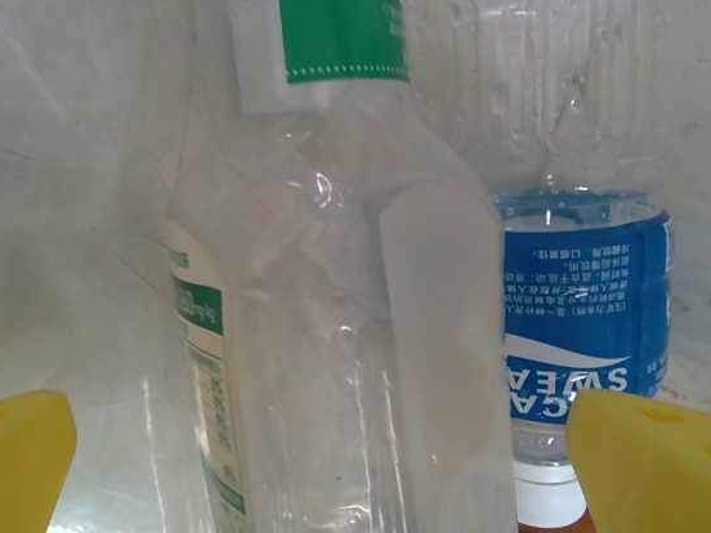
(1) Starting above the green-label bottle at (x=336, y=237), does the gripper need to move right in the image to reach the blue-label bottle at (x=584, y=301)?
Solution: Yes
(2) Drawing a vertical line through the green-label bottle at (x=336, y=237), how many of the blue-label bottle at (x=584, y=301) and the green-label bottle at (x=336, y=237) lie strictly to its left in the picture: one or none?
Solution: None
